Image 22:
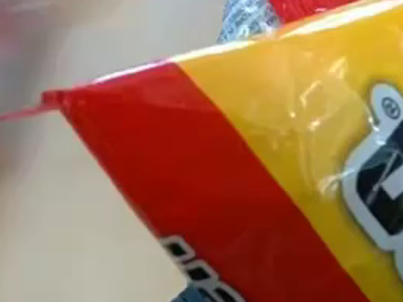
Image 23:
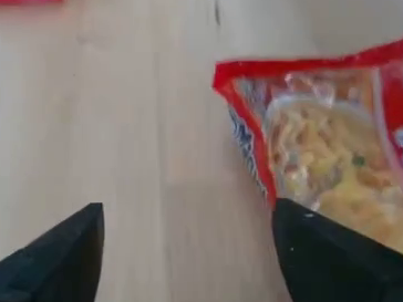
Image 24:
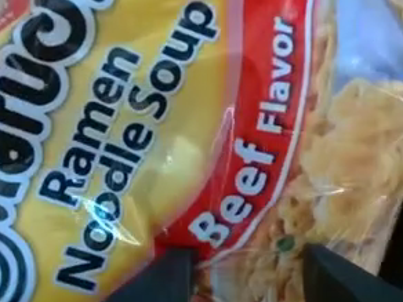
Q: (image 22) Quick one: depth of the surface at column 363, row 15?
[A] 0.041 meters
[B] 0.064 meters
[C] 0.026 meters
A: B
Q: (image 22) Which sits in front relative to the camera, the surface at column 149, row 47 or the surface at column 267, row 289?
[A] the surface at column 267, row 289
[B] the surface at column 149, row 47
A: A
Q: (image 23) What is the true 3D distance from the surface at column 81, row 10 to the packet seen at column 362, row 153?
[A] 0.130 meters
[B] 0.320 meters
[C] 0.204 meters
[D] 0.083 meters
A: C
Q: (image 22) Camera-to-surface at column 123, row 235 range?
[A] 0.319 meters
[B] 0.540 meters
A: A
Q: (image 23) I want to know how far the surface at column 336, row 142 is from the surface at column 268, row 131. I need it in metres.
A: 0.024 meters
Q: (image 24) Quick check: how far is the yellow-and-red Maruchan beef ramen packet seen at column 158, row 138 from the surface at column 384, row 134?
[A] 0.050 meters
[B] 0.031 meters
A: A
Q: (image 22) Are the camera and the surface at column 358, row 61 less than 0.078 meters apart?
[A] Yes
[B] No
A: A
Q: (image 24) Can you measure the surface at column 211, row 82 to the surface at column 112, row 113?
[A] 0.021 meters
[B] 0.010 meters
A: A
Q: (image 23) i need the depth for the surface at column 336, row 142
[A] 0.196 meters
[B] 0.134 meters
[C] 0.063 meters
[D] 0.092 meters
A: B
